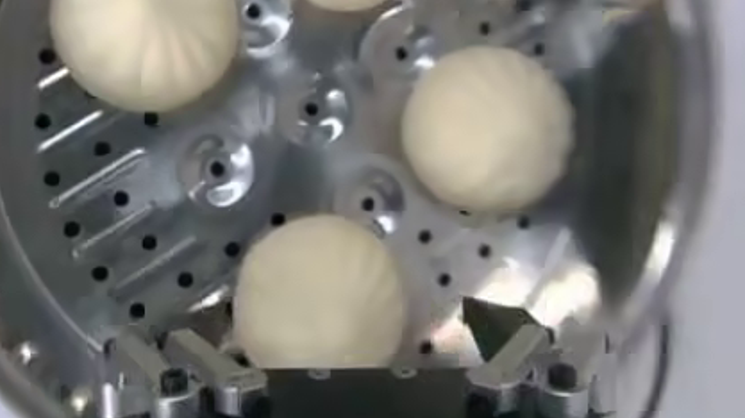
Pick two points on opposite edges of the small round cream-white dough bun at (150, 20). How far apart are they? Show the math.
Real span ≈ 7.2 cm
Edges: (50, 20), (238, 20)
Span in the image = 238 - 50 = 188 px
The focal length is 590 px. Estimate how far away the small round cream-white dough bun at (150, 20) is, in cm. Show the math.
Distance = focal length × real span / span in the image = 590 × 7.2 / 188 = 22.6 cm
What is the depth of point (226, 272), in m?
0.27
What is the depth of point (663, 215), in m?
0.22
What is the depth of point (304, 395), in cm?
15.3
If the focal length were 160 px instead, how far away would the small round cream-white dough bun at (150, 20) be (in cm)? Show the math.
Distance = focal length × real span / span in the image = 160 × 7.2 / 188 = 6.1 cm
